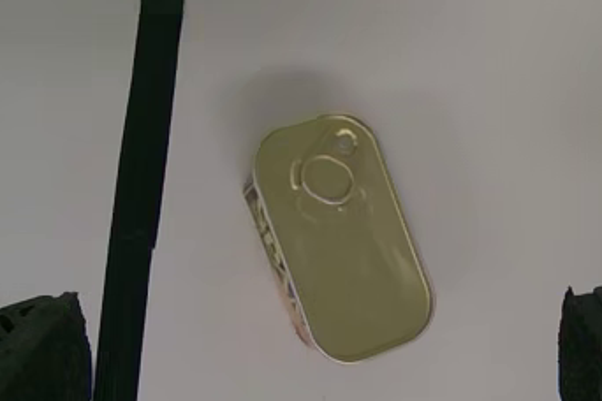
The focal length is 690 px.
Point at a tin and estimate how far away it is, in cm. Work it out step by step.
Position in the image: (352, 259)
Endpoints: (294, 124), (379, 353)
Apparent span = √((379 − 294)² + (353 − 124)²) = 244 px
Physical span ≈ 9.9 cm
Depth = focal length × physical span ÷ apparent span = 690 × 9.9 ÷ 244 = 28.0 cm
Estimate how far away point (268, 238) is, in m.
0.289
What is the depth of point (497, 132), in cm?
35.8
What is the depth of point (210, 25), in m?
0.320
